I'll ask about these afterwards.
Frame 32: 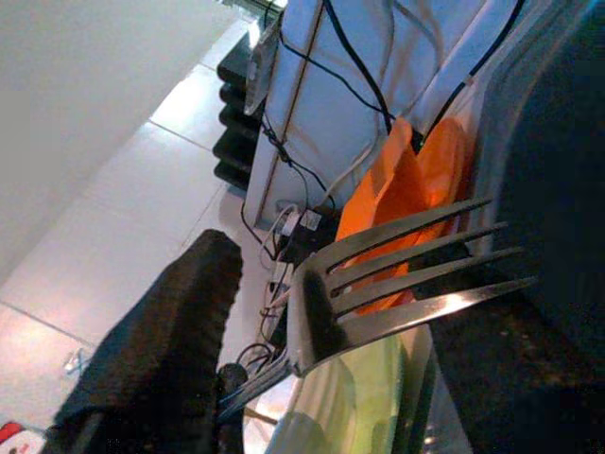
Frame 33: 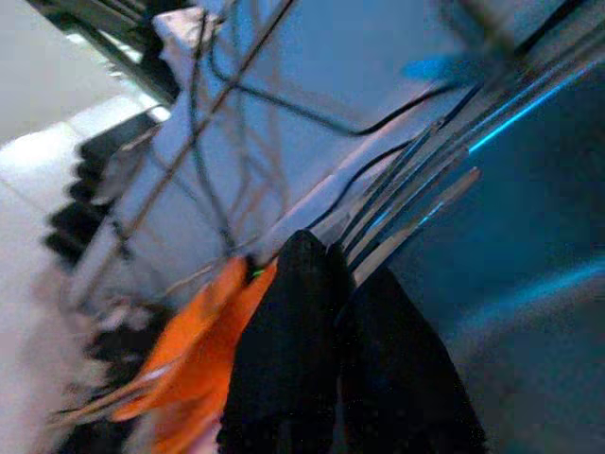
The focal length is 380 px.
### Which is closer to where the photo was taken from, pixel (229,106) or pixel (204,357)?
Pixel (204,357).

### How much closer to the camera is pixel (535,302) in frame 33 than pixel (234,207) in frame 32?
609 mm.

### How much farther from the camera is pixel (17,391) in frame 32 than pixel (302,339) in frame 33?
688 mm.

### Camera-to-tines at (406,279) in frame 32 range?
83 mm.

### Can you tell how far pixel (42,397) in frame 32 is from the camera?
750 mm.

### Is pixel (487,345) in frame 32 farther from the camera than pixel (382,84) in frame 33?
No.

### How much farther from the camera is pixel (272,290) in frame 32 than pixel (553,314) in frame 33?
486 mm.

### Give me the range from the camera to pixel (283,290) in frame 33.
71 mm.

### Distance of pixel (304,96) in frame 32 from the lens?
529 mm.

